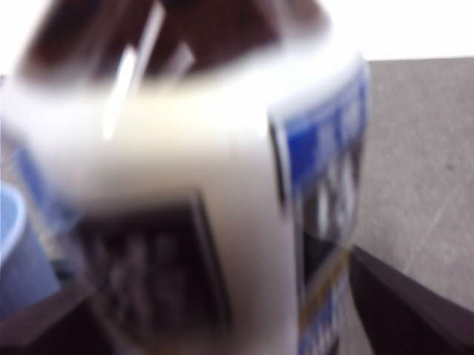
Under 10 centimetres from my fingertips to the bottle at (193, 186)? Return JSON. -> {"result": true}
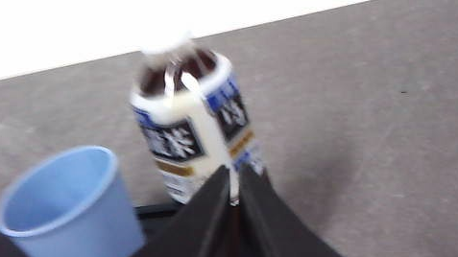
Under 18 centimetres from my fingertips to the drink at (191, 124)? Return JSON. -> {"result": true}
